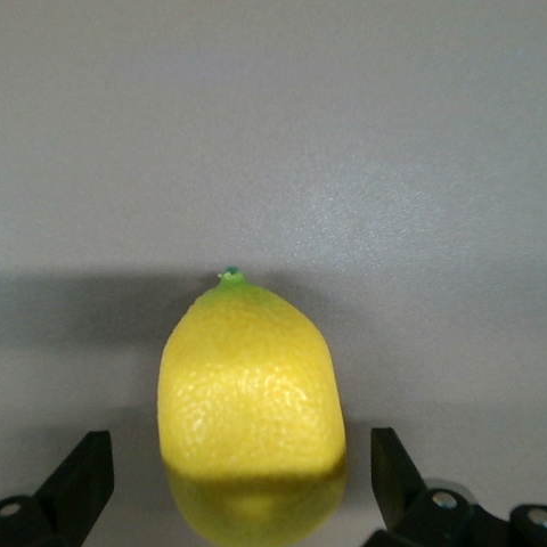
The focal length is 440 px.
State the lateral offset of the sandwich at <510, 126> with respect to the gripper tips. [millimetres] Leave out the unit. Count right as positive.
No sandwich in view.
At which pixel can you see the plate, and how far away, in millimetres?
Not in view.
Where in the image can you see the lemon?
<252, 417>
